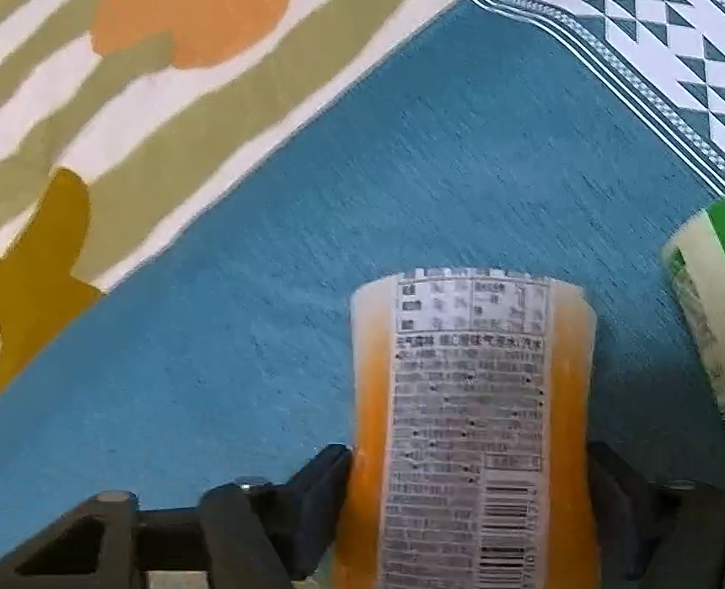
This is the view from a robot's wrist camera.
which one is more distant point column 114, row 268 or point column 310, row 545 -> point column 114, row 268
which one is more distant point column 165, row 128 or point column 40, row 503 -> point column 165, row 128
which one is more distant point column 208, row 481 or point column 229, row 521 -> point column 208, row 481
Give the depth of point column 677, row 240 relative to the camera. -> 12.6 cm
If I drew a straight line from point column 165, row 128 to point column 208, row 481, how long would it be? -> 36.1 cm
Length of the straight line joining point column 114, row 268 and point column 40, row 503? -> 27.6 cm
